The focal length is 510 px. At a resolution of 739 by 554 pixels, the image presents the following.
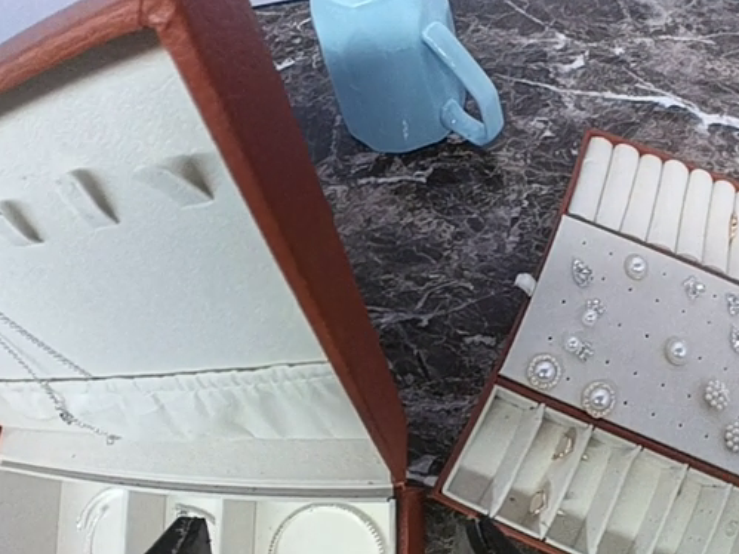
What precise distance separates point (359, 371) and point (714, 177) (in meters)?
0.241

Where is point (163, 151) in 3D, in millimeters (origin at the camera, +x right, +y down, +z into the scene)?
(-38, -24, 88)

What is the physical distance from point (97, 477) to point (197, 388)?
0.096m

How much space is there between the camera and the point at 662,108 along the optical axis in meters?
0.284

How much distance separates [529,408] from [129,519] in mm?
200

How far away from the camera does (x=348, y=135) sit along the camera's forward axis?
1.070ft

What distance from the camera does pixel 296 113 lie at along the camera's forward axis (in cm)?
34.6

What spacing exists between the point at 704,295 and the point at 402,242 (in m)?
0.165

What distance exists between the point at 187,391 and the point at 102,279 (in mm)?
57

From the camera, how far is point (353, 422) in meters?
0.173

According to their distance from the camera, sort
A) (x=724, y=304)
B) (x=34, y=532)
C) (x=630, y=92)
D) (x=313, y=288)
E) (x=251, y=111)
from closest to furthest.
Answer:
(x=251, y=111)
(x=313, y=288)
(x=724, y=304)
(x=34, y=532)
(x=630, y=92)

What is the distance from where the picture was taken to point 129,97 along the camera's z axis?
0.077 m

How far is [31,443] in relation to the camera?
21.5 cm

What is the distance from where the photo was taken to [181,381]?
15.8 centimetres

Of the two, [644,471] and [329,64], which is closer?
[644,471]

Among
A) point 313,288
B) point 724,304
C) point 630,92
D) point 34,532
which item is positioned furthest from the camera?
point 630,92

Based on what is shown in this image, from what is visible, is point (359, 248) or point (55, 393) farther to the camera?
point (359, 248)

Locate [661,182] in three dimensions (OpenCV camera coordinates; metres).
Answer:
(0.158, -0.051, 0.241)

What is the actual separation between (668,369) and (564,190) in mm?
120

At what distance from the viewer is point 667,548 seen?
171 millimetres

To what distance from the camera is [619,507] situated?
0.603 feet

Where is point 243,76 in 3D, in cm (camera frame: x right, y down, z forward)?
(-1.9, -3.1, 7.2)

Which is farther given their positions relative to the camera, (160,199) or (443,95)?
(443,95)
